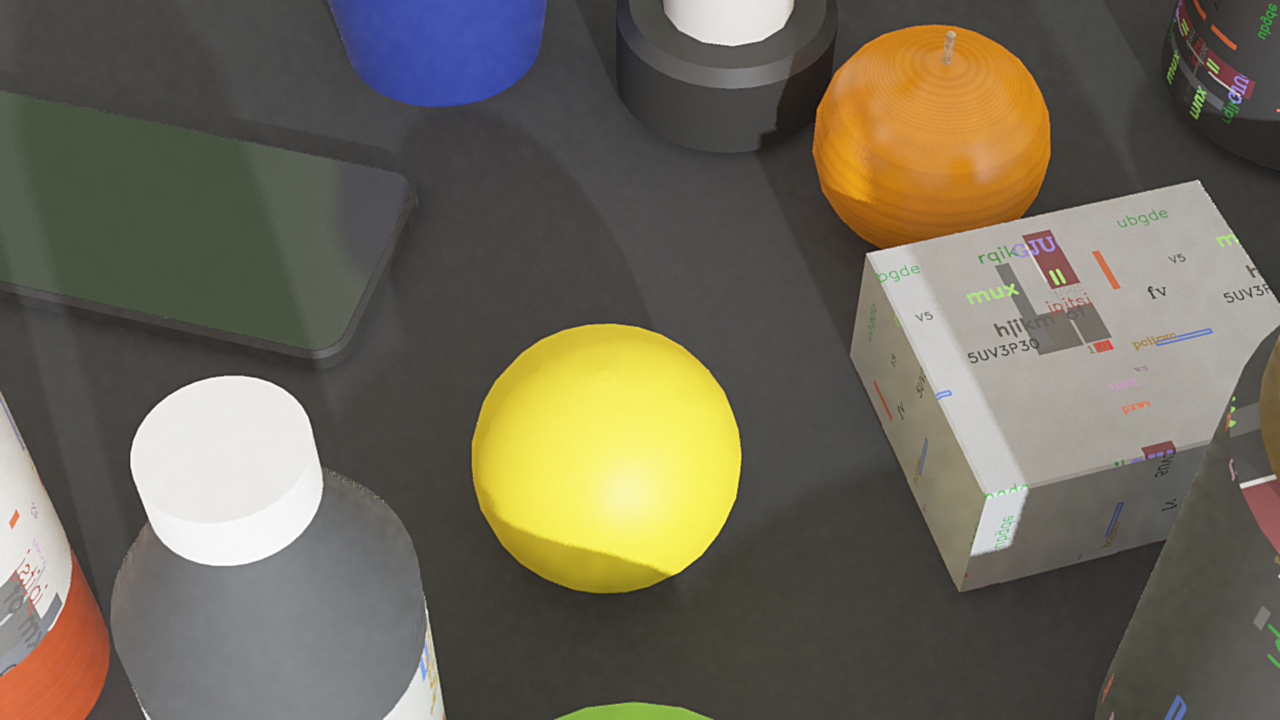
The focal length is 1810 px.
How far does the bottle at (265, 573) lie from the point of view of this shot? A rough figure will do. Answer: Around 0.31 metres
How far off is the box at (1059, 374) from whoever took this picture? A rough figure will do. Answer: Around 0.45 metres
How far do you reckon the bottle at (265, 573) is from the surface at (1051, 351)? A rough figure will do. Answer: Around 0.23 metres
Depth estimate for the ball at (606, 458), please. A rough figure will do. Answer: Around 0.42 metres
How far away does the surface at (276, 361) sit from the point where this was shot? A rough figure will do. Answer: Around 0.51 metres
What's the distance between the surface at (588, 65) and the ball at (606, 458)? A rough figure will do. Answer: Around 0.21 metres
